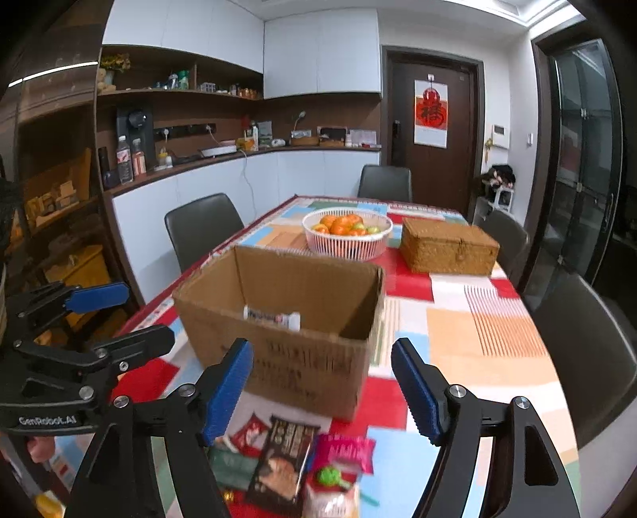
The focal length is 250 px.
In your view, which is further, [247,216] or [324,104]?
[324,104]

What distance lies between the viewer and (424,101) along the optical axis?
1770 mm

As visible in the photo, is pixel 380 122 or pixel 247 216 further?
pixel 380 122

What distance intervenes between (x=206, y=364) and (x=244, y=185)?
5.061ft

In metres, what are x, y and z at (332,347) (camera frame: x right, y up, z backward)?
(0.009, -0.060, -0.199)

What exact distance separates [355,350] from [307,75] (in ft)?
7.109

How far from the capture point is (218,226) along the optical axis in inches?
38.89

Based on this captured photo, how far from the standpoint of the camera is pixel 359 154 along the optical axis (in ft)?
5.953

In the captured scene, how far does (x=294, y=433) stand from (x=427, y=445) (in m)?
0.166

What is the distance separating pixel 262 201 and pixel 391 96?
1582 mm

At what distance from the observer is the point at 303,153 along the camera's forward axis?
6.288 feet

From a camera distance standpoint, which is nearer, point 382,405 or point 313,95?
point 382,405

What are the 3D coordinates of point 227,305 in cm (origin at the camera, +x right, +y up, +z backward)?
(-15.0, -5.0, -37.0)

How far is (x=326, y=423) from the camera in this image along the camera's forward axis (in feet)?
0.885

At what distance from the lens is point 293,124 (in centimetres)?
204.0

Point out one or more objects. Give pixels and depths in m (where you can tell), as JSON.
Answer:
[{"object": "white wrapper", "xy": [272, 317]}, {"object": "pink packet", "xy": [344, 448], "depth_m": 0.213}]

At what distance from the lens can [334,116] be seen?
6.303ft

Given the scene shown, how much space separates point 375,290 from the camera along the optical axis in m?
0.324
